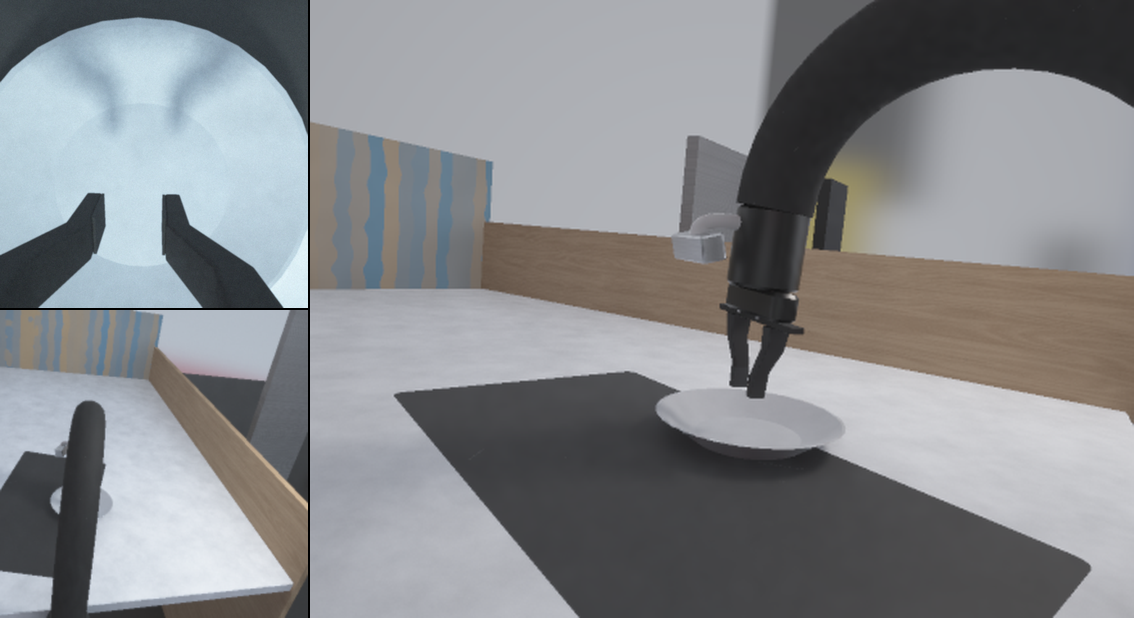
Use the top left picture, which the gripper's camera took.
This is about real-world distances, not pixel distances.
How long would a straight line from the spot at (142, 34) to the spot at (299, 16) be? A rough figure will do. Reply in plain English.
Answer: That's roughly 9 cm.
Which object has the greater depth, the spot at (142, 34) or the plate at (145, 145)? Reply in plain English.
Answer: the plate at (145, 145)
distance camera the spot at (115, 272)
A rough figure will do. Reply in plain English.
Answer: Around 19 cm.
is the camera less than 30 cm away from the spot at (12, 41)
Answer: yes
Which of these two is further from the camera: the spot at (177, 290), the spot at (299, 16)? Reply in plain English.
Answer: The spot at (177, 290) is further away.
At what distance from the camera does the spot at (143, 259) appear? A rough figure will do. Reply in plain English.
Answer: Roughly 19 cm from the viewpoint.
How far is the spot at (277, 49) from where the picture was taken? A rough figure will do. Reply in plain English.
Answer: About 16 cm.
